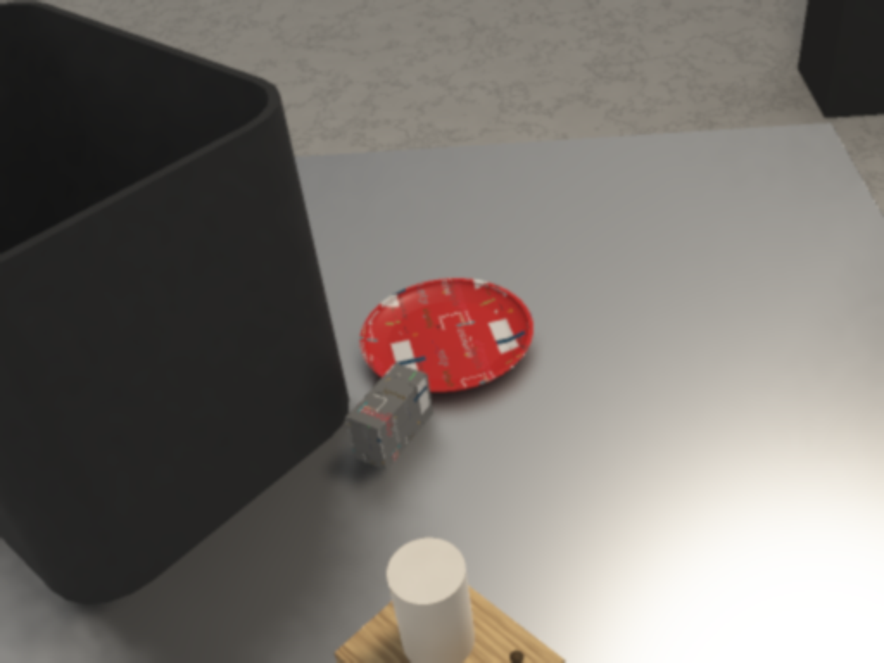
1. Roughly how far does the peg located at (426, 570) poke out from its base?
6 centimetres
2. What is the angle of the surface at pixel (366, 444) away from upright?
0°
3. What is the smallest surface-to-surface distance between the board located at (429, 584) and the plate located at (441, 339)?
15 centimetres
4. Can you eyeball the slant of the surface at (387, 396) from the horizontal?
0°
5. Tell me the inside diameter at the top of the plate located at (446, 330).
13 centimetres
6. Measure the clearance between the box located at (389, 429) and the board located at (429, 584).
9 centimetres
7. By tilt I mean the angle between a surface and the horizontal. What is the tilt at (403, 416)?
89°
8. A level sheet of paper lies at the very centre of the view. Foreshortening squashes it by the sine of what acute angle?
40°
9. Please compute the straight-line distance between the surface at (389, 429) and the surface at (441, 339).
13 centimetres
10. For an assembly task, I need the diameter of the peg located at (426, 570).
4 centimetres
